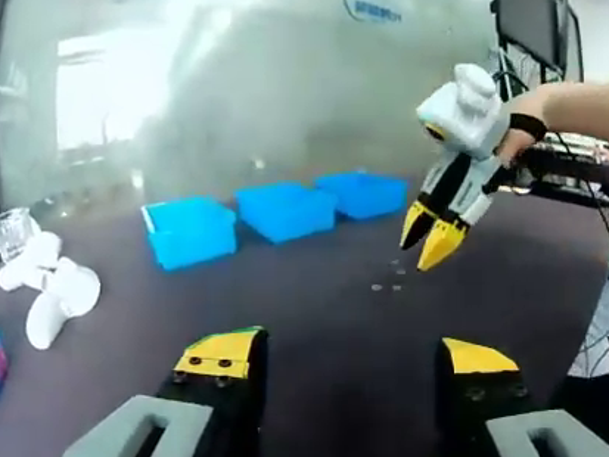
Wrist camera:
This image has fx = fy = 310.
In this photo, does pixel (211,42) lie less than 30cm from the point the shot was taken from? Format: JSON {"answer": false}
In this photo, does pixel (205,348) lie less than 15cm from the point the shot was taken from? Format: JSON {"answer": true}
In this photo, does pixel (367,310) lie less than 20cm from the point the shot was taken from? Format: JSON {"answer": false}
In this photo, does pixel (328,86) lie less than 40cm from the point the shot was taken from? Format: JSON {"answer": false}
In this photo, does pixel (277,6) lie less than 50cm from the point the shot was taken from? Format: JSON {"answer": false}
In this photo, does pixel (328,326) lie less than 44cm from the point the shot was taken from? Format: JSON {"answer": true}
